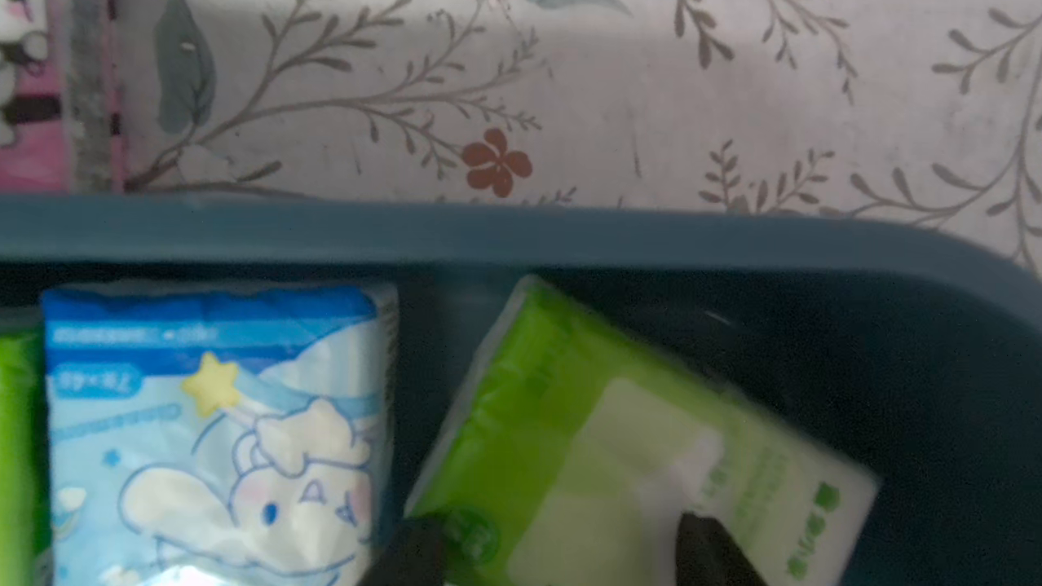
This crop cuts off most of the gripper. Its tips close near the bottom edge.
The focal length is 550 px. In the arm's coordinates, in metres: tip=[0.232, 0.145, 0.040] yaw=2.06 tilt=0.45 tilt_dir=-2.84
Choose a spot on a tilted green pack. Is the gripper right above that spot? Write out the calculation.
Tilted green pack: pixel (628, 429)
Spot straight below the gripper: (561, 553)
Offset right in the image ~ 0.010 m
Offset up in the image ~ 0.022 m
Image right, in the arm's axes = (cos(yaw), sin(yaw)) = (cos(2.06), sin(2.06)) = (-0.470, 0.883)
Image up, in the arm's axes = (-sin(yaw), cos(yaw)) = (-0.883, -0.470)
Move = offset right * image right + offset up * image up = 0.010 * (-0.470, 0.883) + 0.022 * (-0.883, -0.470) = (-0.024, -0.002) m
Target = tip + move = (0.232, 0.145) + (-0.024, -0.002) = (0.208, 0.143) m
Length of the move = sqrt((-0.024)**2 + (-0.002)**2) = 0.024 m
Lined up (within 0.02 m)? 0.024 >= 0.02, so no
